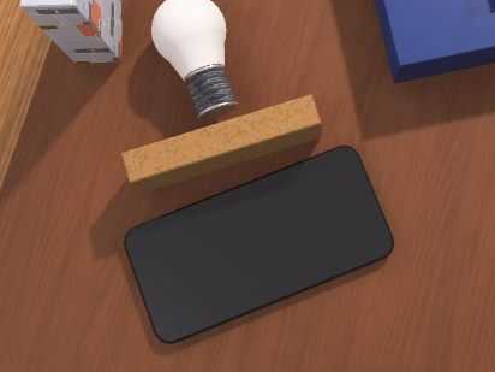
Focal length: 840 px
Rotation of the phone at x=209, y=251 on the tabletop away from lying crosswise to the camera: 21°
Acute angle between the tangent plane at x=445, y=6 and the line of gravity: 90°
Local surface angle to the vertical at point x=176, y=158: 90°
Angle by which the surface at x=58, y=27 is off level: 90°
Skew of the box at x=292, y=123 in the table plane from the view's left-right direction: 17°
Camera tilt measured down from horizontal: 81°
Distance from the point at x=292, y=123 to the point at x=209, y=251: 9.2 centimeters
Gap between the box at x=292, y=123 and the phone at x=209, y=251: 1.0 centimeters
